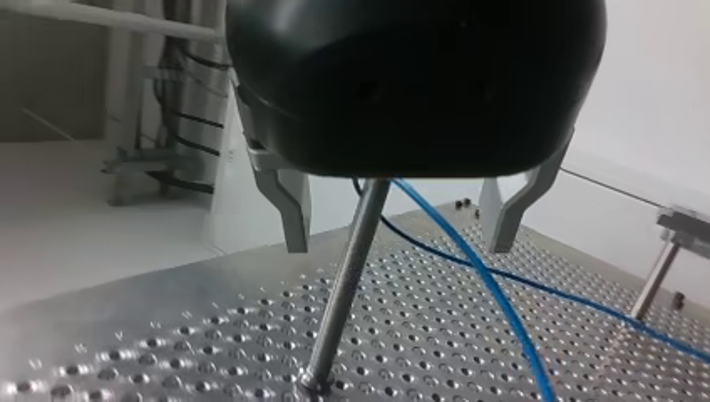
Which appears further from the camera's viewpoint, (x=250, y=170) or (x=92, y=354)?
(x=250, y=170)

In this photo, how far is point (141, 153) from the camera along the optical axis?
1.919 meters

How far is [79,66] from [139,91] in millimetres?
675

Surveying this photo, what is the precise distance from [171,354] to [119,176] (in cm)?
180.3

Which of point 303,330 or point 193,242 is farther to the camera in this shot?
point 193,242

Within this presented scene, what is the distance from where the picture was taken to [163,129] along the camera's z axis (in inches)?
78.62

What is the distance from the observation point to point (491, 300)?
1.399 feet

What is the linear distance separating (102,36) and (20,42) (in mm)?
346

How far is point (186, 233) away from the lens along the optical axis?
1.852 meters

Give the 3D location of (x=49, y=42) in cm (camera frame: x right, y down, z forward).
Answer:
(-130.1, -72.8, 212.8)

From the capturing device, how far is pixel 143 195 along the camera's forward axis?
2040 mm

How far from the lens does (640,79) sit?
1.183 metres

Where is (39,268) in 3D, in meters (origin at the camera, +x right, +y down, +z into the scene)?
(-0.907, 0.146, 1.441)

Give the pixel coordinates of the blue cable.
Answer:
[489,280]

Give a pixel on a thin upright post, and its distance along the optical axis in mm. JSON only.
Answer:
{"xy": [344, 293], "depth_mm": 245}

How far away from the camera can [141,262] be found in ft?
5.256

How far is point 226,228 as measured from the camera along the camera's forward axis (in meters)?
1.720

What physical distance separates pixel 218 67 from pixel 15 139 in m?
0.999

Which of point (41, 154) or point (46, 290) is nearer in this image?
point (46, 290)
